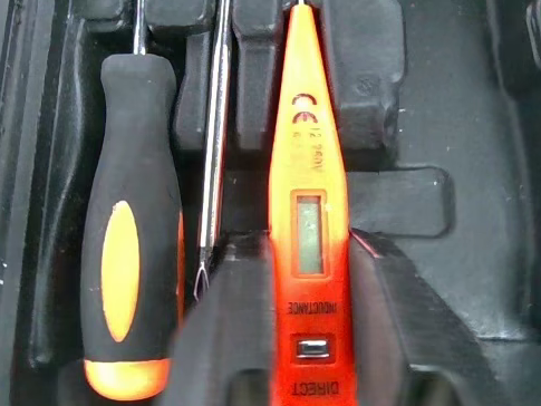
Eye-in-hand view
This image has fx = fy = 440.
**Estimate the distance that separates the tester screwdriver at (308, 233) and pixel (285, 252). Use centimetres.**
Close to 0.6 cm.

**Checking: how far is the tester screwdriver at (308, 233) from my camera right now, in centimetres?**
9.0 cm, roughly.

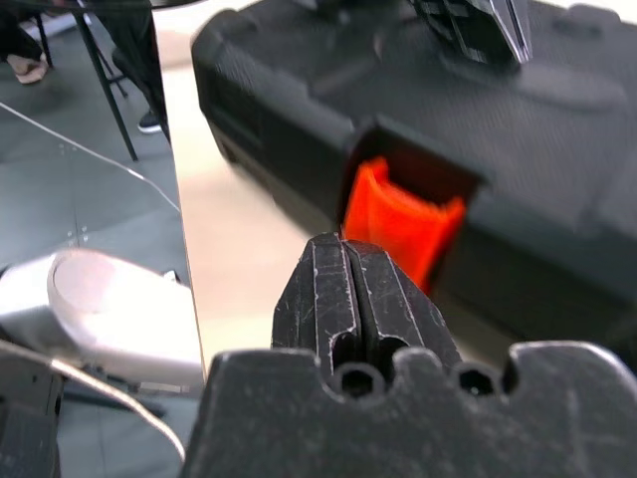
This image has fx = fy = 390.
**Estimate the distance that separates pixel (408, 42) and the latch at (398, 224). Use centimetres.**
Close to 7.9 cm.

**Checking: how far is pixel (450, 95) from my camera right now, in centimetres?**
12.2 cm, roughly.

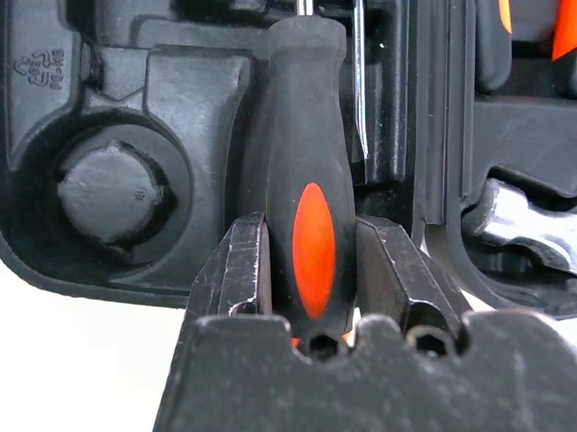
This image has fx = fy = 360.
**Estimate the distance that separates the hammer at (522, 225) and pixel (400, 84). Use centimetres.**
Close to 6.6 cm.

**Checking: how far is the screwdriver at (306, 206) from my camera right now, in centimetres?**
8.4 cm, roughly.

